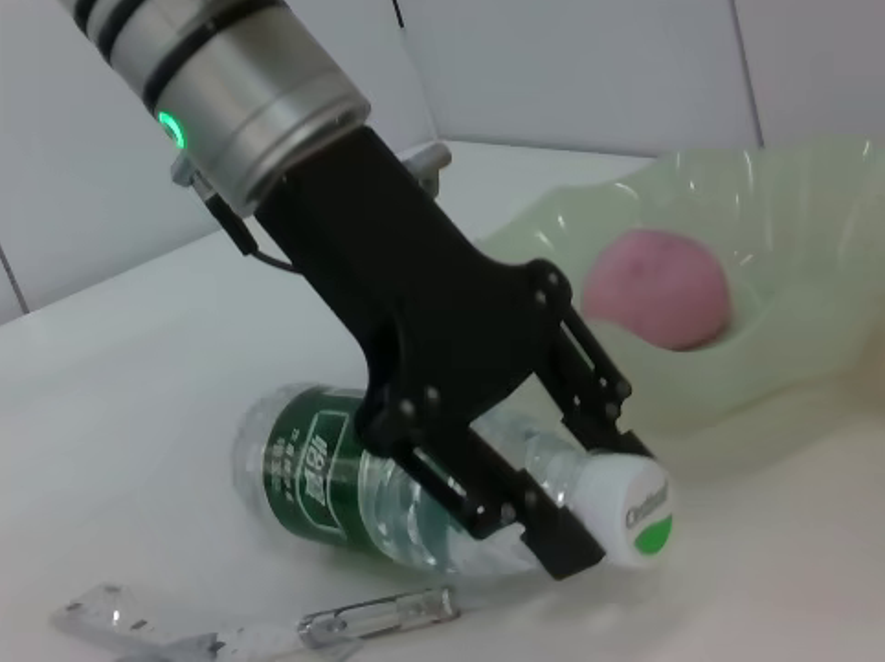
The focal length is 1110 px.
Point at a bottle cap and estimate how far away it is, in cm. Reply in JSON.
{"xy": [623, 497], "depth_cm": 32.2}
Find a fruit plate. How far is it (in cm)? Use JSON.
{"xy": [810, 226], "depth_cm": 53.7}
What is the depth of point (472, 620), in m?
0.374
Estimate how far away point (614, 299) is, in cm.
50.2
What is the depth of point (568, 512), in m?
0.325
